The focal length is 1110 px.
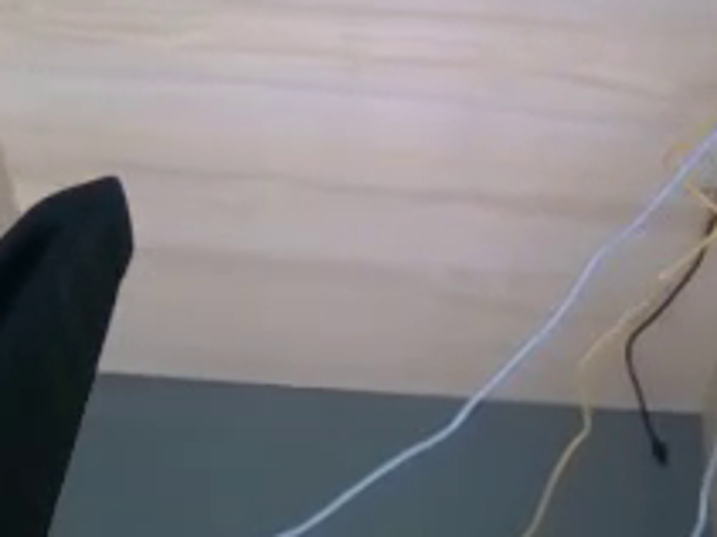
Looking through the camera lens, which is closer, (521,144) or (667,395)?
(521,144)

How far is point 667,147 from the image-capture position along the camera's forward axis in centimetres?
100.0

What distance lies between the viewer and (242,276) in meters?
1.176

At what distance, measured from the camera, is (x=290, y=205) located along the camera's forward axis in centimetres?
110.0

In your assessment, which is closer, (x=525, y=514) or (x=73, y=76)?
(x=73, y=76)

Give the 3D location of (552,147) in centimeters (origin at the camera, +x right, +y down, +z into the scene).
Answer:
(17.5, -10.5, 101.5)

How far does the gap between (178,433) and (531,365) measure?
0.383 meters

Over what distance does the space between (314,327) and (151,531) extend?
260 mm

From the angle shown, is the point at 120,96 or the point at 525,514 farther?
the point at 525,514

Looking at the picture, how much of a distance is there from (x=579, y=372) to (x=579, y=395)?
0.038 metres

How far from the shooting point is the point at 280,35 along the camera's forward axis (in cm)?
96.2

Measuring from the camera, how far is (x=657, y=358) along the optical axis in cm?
119.1

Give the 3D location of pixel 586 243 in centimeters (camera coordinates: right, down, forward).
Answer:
(22.1, -2.2, 109.2)

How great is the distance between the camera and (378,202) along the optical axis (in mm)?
1084

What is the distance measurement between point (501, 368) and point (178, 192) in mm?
393

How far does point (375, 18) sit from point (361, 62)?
4.6 centimetres

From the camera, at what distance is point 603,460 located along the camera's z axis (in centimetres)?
121.9

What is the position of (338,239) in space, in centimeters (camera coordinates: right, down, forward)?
(-1.6, -2.5, 112.4)

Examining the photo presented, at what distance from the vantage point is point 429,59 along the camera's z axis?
962mm

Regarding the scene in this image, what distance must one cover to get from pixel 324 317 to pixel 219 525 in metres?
0.233

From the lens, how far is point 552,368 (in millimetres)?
1226
